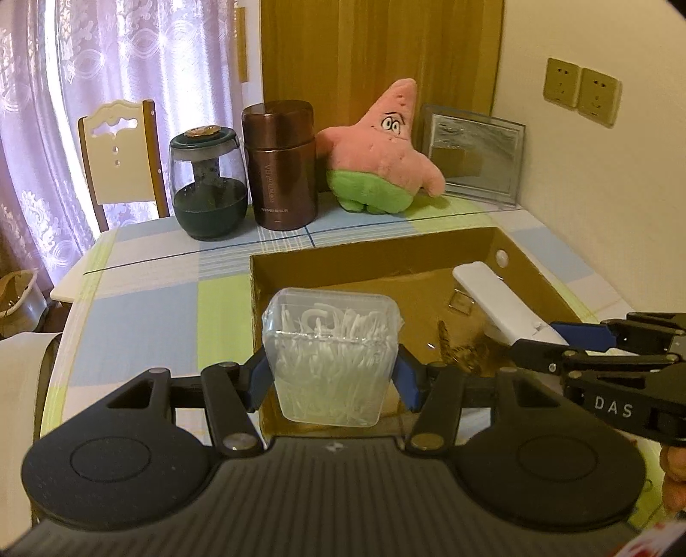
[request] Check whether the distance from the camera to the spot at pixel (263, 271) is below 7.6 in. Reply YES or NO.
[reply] NO
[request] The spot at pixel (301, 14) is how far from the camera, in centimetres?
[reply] Around 38.3 cm
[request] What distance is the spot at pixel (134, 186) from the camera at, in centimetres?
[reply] Around 95.8 cm
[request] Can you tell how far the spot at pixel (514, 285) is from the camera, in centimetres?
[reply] Around 37.9 cm
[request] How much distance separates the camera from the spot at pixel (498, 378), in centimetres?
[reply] Around 8.7 cm
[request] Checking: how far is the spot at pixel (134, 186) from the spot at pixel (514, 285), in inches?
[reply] Around 45.8 in
